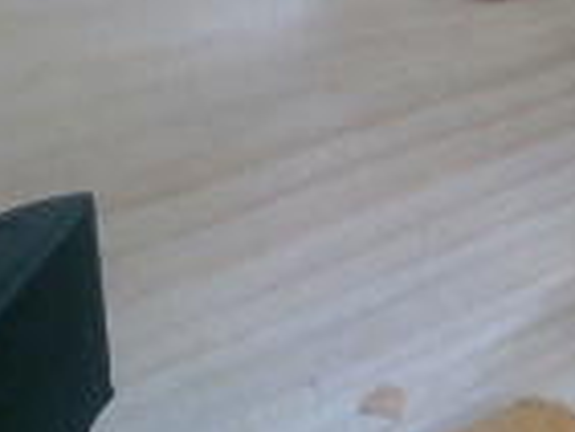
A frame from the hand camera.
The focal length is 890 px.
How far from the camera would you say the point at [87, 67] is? 0.215 metres
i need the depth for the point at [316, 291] 0.191 metres
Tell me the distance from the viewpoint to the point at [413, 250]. 0.202 metres
